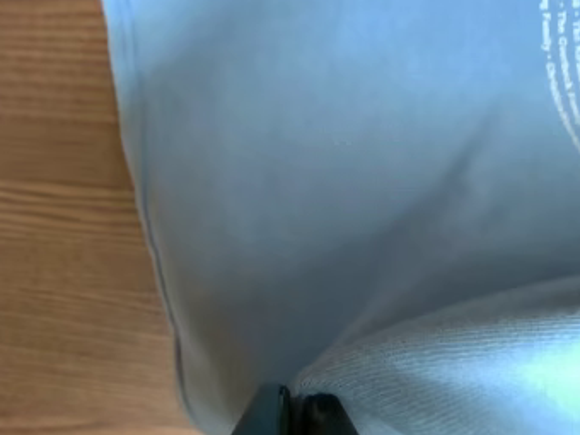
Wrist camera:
camera to the surface at <461, 116> distance pls
No need to be exact. Reply in plain English.
It's roughly 12 inches from the lens.
What's the range from the camera to the surface at <89, 176>? No need to be exact. Reply in plain English.
Somewhere near 13 inches.
If I drew a straight line from the surface at <273, 89> to the surface at <461, 116>, how long would it be? No need to be exact. Reply in plain English.
Just about 4 inches.
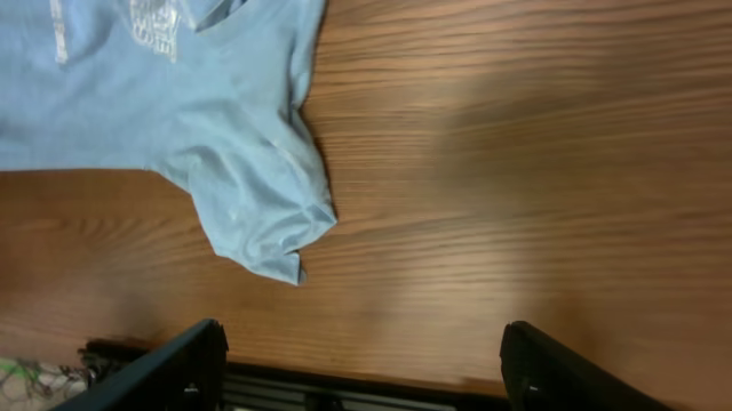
camera to the surface at <291, 170> distance pls
No need to be exact. Reply in plain English.
It's roughly 14 inches from the lens.
What's the range from the camera to the surface at <715, 145>? No need to be exact. Reply in plain English.
Somewhere near 10 inches.
If I drew a straight line from the surface at <33, 29> to the surface at <713, 202>, how long would it be? No need to be exact. Reply in plain English.
Just about 25 inches.
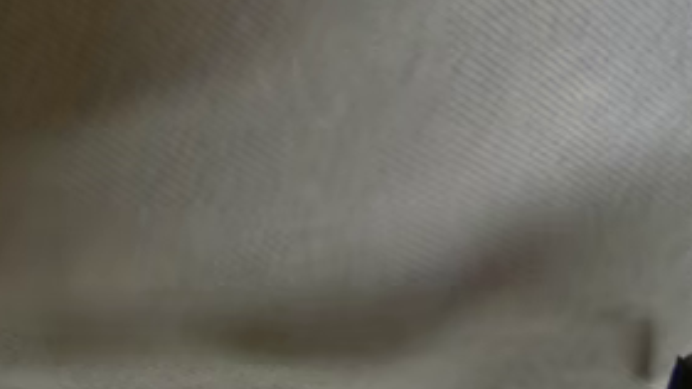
camera to the surface at <402, 311> distance pls
No need to be exact. Reply in plain English.
It's roughly 4 inches from the lens.
What's the range from the camera to the surface at <48, 370>? No need to be exact. Reply in plain English.
Somewhere near 4 inches.
If I drew a straight line from the surface at <343, 313> to the surface at <161, 294>, how long would it be? No need to be exact. Reply in plain English.
Just about 1 inch.
